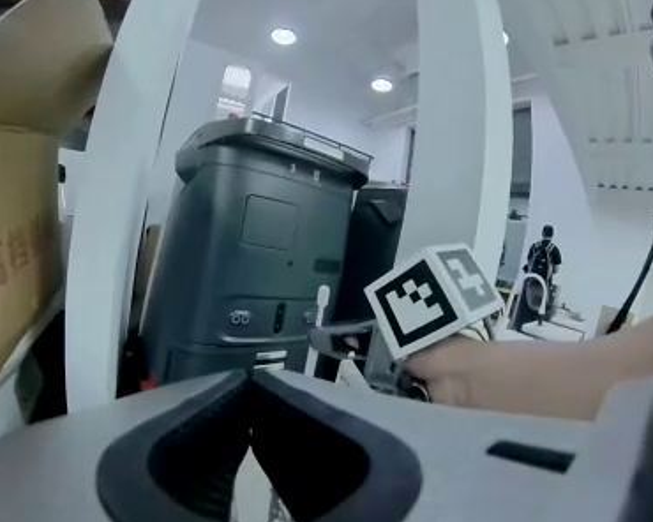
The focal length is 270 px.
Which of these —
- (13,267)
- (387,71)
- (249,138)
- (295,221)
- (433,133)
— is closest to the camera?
(13,267)

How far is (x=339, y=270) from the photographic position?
86.8 cm

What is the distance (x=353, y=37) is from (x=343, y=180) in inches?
239.69

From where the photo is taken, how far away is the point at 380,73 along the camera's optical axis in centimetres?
591.1

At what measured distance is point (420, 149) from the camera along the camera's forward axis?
32.74 inches

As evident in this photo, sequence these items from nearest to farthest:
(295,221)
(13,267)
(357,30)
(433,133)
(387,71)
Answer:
(13,267) < (295,221) < (433,133) < (357,30) < (387,71)

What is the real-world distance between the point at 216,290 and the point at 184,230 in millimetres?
180

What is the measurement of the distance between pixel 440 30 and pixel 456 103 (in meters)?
0.314

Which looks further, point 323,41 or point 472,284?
point 323,41

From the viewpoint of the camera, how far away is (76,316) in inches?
14.53

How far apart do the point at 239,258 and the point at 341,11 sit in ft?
19.785

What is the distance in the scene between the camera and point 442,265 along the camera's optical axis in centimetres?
20.9

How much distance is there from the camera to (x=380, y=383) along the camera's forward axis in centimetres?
24.0

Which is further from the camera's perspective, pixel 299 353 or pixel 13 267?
pixel 299 353

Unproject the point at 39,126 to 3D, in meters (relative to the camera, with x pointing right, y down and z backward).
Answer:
(-0.590, -0.293, -0.307)

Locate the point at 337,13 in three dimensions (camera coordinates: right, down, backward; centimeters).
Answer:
(55.6, -485.7, -415.7)

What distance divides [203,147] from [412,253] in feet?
2.199

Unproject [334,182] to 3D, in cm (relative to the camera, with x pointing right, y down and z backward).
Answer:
(2.9, -23.3, -78.5)

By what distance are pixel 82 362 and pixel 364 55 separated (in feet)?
23.403

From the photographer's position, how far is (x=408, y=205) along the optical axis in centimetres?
86.3

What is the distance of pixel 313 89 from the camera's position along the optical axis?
593.1 cm

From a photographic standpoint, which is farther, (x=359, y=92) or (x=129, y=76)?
(x=359, y=92)

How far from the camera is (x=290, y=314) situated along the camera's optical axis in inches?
29.86
